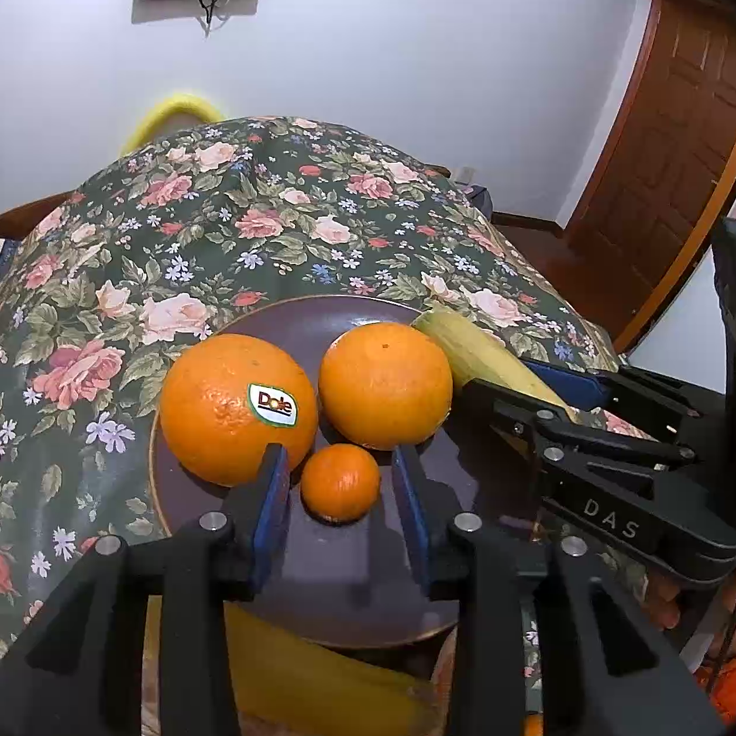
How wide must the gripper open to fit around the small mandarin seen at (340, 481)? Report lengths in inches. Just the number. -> 1.3
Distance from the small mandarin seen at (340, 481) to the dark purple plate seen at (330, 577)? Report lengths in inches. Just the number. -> 1.7
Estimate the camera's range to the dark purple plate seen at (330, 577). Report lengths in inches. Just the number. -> 5.1
